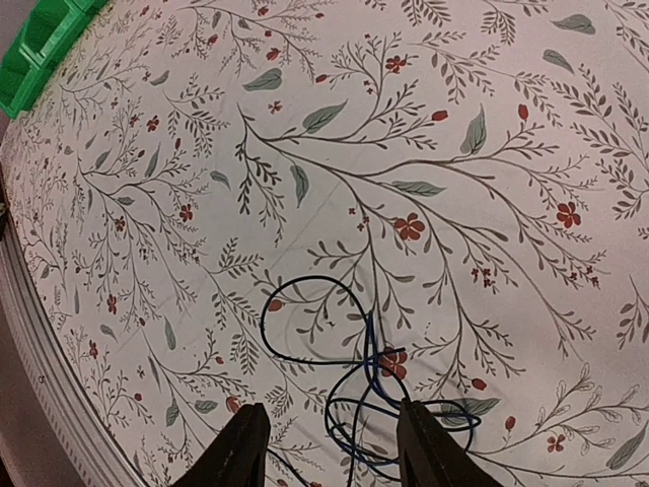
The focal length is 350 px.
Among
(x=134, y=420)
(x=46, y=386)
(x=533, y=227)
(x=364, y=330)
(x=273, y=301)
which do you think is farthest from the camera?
(x=46, y=386)

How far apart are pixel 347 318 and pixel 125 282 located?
20.2cm

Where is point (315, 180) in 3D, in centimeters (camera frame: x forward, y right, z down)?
(20.9, -0.6, -3.7)

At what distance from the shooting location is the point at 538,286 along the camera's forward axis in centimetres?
15.7

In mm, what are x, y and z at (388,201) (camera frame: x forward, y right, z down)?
(192, 35, -22)

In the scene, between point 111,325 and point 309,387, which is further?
point 111,325

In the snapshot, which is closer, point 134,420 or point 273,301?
point 273,301

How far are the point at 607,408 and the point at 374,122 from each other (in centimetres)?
21.9

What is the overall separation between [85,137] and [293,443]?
38.7cm

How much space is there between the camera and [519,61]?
169 mm

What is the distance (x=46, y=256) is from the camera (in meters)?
0.338

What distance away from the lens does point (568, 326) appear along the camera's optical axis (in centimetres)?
14.8

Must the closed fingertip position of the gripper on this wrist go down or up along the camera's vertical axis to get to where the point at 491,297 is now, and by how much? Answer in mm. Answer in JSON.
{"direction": "up", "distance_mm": 23}

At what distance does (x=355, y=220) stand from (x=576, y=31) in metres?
0.197

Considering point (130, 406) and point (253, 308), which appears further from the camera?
point (130, 406)

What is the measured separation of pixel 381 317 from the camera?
0.186 meters

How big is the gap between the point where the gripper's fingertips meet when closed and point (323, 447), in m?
0.122

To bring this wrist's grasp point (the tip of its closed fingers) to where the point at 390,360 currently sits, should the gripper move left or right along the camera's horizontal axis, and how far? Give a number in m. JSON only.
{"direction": "right", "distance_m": 0.034}

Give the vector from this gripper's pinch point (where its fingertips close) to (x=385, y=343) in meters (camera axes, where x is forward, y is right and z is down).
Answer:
(0.090, 0.032, 0.004)

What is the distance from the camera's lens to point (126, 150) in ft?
0.945

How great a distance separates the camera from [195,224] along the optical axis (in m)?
0.242

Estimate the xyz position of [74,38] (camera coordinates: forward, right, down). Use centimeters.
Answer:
(39.5, -41.4, -33.4)

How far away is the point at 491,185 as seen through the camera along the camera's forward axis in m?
0.172

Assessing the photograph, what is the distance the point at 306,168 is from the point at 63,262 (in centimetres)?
31.4

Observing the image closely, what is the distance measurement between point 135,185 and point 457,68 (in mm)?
273

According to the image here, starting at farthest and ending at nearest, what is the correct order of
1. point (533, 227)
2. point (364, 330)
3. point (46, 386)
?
1. point (46, 386)
2. point (364, 330)
3. point (533, 227)

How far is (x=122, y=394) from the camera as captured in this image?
260 millimetres
